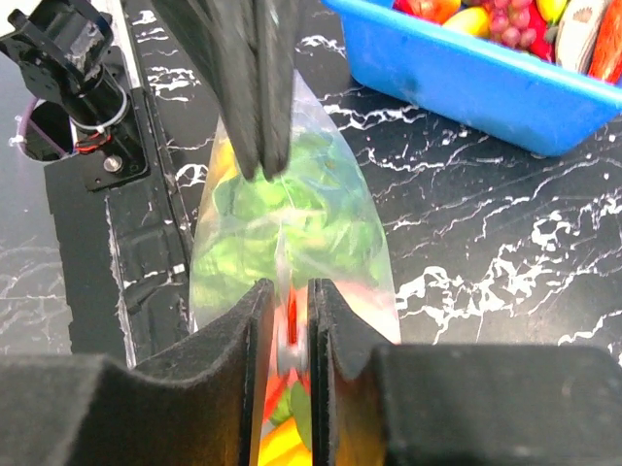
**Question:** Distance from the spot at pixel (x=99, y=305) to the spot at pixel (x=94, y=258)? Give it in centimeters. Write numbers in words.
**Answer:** Five centimetres

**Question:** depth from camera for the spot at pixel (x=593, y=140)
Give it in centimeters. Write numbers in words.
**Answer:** Forty-four centimetres

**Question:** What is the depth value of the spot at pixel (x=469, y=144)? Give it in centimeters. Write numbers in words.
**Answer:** Forty-four centimetres

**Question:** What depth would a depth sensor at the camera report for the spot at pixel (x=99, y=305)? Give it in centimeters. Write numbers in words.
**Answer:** Forty centimetres

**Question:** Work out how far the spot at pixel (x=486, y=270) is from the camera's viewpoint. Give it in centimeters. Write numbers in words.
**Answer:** Thirty-nine centimetres

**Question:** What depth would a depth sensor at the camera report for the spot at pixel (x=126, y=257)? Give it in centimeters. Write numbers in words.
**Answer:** Forty-two centimetres

